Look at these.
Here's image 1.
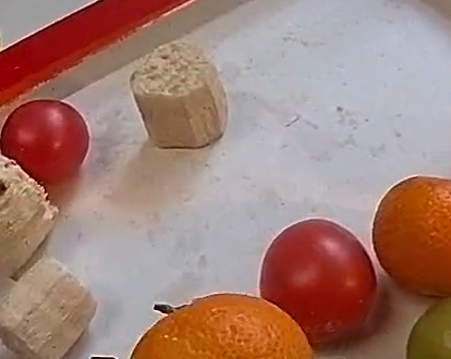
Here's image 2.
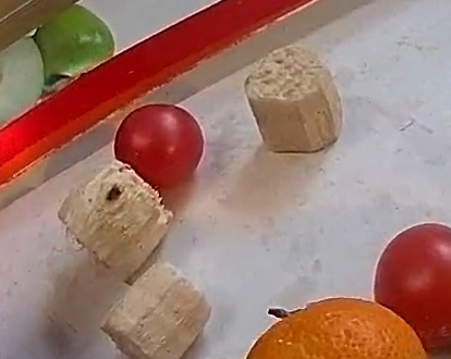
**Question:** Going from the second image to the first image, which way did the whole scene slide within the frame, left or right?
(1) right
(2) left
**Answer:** 2

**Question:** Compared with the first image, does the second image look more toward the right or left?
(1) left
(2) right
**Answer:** 1

